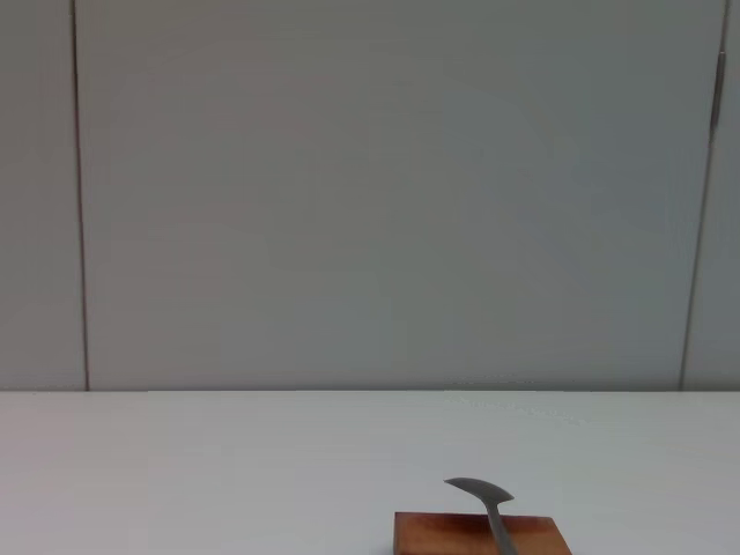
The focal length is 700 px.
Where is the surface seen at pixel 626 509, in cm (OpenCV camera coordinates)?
(11.7, 10.2, 31.7)

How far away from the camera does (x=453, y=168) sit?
44.7cm

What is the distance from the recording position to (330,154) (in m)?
0.44

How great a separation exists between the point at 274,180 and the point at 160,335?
0.12m

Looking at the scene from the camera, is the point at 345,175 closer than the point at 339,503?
No

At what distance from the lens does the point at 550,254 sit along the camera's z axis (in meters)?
0.47

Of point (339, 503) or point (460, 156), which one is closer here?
point (339, 503)

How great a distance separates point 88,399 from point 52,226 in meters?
0.11

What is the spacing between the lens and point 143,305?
44.0 cm

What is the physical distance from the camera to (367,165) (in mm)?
440

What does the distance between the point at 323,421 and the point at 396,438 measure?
0.05 meters

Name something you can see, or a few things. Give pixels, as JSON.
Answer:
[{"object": "hammer", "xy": [476, 491]}]

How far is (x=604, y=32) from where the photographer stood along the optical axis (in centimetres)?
44.2

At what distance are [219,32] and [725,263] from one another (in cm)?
36.2

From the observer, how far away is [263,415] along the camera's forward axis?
1.359ft

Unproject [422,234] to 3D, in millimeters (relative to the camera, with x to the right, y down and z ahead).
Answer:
(39, -30, 453)

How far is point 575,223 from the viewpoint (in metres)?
0.46
